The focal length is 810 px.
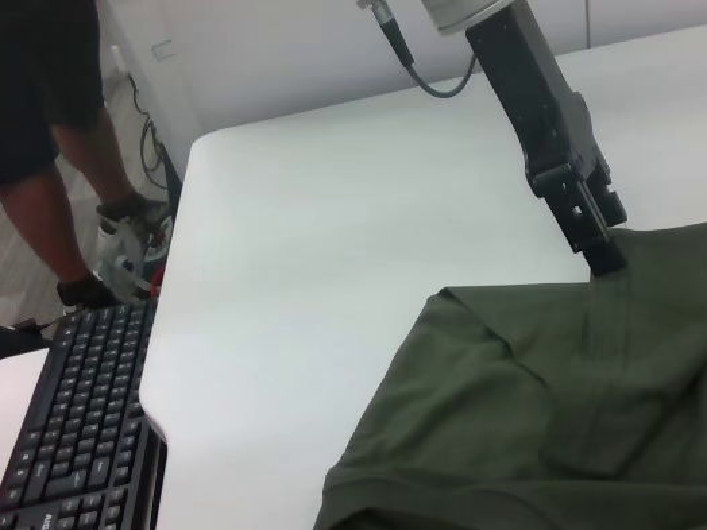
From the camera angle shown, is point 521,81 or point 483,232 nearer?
point 521,81

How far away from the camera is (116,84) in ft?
10.66

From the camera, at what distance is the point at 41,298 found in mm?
2089

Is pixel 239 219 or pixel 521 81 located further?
pixel 239 219

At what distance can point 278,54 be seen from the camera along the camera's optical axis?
76.3cm

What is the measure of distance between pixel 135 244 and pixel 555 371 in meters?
1.76

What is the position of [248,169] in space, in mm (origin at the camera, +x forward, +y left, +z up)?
(705, 90, 82)

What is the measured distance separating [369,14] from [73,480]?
486 mm

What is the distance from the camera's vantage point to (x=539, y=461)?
381 mm

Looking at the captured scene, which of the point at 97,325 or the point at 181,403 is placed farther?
the point at 97,325

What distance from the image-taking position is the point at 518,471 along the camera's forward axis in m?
0.38

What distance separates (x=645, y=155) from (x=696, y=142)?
3.8 centimetres

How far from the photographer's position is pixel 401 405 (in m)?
0.43

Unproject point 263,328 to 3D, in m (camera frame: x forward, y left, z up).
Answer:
(0.511, 0.056, -0.040)

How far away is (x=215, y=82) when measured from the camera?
0.78 metres

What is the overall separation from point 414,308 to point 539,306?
0.248 feet

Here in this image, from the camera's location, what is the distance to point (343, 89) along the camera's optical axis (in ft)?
2.58
